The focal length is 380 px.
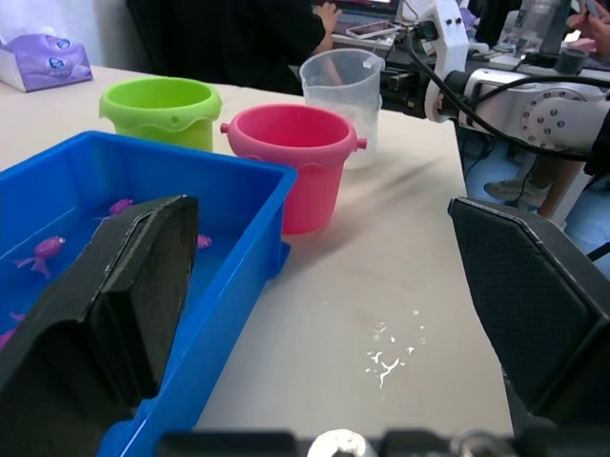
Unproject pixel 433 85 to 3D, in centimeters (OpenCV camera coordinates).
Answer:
(13.1, -14.3, 37.2)

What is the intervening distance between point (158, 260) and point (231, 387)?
169mm

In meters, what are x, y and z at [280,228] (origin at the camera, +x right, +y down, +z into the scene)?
(-0.016, 0.001, 0.267)

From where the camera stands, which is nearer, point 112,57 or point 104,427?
point 104,427

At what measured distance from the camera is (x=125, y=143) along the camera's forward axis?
0.999 feet

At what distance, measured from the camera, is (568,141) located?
30.3cm

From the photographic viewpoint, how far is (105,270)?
5.9 centimetres

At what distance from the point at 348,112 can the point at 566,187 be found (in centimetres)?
106.5

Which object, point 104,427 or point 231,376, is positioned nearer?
point 104,427

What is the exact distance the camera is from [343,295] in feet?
0.938

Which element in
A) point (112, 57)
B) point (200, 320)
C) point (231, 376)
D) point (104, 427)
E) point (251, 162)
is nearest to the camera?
point (104, 427)

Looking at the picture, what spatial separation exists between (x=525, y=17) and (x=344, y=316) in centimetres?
112.1

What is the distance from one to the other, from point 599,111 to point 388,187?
0.652 ft

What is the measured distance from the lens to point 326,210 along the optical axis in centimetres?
34.0

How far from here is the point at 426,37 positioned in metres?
0.368

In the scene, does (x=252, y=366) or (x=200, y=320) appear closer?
(x=200, y=320)

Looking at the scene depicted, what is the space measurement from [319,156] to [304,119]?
8.8 centimetres

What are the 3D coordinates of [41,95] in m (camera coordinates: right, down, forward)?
(-0.431, -0.217, 0.604)

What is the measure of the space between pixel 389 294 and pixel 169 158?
0.679ft

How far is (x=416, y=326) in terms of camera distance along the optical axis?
26.4 centimetres

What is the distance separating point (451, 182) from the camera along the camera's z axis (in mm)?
437

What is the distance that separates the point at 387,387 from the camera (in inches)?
8.71

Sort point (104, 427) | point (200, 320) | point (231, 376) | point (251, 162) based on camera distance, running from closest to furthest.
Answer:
point (104, 427) < point (200, 320) < point (231, 376) < point (251, 162)
